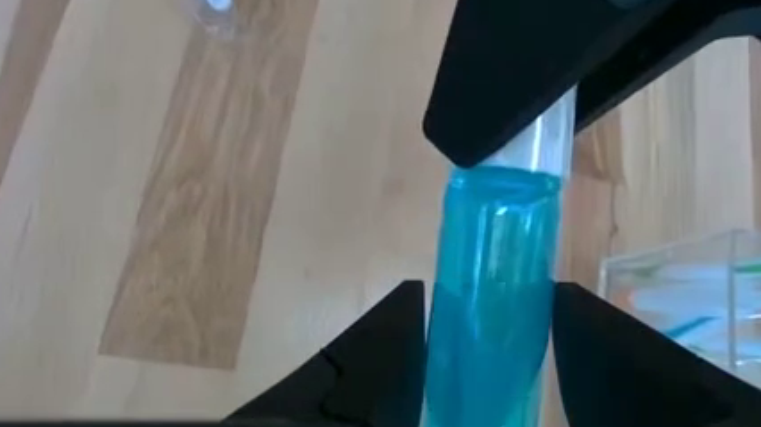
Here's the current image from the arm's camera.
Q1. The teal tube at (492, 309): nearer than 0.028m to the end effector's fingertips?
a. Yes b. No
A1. a

